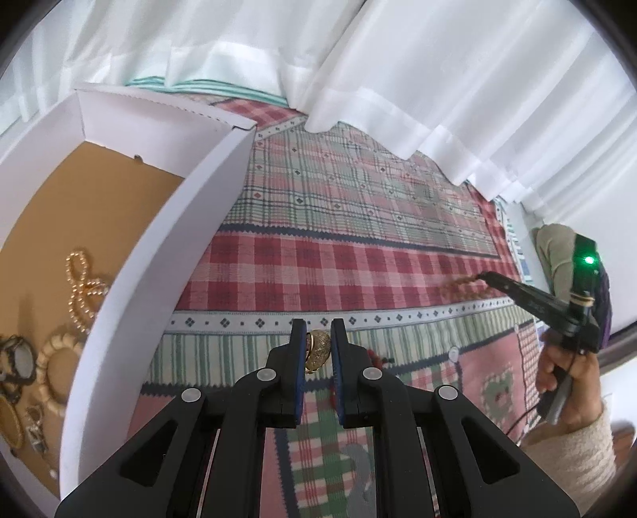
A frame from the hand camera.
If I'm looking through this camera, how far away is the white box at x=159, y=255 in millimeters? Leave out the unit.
126
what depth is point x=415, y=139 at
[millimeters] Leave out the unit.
396
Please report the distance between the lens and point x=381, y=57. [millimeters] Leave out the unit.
282
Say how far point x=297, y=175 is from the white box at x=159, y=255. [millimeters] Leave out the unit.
232
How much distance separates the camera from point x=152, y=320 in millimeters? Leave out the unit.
147
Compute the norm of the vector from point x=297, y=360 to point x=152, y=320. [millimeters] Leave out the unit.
131
